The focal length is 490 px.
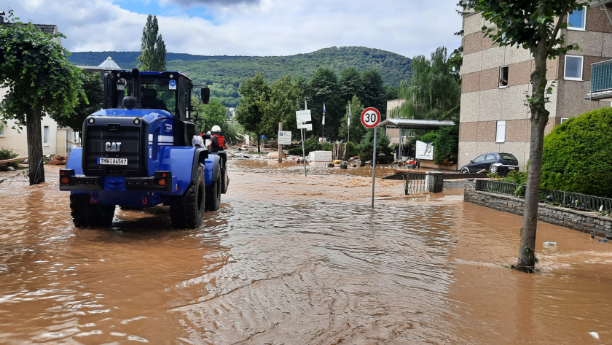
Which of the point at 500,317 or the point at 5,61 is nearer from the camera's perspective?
the point at 500,317

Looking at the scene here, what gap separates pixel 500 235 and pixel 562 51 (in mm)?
4363

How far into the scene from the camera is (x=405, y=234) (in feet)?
32.0

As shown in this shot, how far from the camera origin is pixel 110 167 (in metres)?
8.37

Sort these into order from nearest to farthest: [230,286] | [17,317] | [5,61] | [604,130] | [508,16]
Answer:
[17,317] → [230,286] → [508,16] → [604,130] → [5,61]

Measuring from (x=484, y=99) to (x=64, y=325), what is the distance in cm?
2960

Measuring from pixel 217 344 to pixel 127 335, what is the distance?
2.59 ft

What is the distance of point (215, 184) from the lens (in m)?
11.5

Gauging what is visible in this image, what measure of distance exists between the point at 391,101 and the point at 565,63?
1763 inches

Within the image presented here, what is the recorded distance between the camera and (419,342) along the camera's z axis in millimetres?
4316

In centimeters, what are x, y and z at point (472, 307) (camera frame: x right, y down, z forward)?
(181, 146, 530)

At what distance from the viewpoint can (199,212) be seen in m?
9.69

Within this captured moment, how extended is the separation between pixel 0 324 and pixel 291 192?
13237mm

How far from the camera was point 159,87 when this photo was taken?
1015cm

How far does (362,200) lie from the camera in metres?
15.8

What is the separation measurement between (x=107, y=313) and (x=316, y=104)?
7325cm

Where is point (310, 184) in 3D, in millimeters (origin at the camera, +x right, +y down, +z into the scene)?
(208, 513, 21453)

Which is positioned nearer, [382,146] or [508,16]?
[508,16]

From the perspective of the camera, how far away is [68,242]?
26.2ft

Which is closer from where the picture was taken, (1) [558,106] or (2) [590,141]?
(2) [590,141]

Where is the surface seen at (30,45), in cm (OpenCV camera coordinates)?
(-883, -407, 1566)

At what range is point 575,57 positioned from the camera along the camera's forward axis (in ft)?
81.4

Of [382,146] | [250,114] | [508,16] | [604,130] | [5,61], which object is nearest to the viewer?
[508,16]
